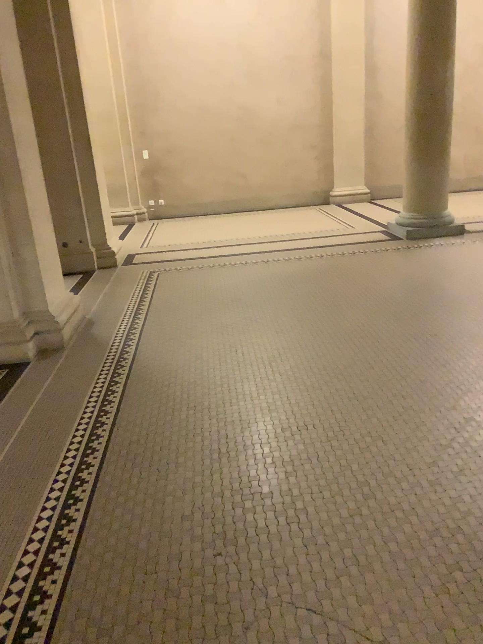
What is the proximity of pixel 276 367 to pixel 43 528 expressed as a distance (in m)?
1.65

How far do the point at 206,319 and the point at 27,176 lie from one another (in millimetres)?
1652

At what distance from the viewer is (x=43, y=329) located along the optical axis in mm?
3836

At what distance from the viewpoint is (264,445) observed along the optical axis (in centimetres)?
249

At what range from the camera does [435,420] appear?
101 inches

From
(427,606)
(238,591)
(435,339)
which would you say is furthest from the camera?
(435,339)

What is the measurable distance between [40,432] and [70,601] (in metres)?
1.18

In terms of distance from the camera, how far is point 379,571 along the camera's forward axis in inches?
68.0

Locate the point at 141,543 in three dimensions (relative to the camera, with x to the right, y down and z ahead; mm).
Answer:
(-360, 826, 1935)

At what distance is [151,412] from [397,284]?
282cm

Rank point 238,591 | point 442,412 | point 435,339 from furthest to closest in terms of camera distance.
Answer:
point 435,339, point 442,412, point 238,591

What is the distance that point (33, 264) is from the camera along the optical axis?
3.85 metres

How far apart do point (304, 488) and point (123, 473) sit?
2.64ft

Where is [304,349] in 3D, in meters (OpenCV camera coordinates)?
(0.42, 0.23, 3.51)

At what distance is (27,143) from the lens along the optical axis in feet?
12.0

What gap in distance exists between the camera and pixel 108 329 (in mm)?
4184

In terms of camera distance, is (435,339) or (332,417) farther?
(435,339)

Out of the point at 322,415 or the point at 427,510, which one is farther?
the point at 322,415

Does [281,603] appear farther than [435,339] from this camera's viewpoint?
No

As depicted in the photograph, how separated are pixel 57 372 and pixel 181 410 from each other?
3.43 feet

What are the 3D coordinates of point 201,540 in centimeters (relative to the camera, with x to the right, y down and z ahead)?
(-14, 81, 192)

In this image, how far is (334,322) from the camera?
3.97 m

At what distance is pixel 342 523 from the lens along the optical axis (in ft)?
6.38
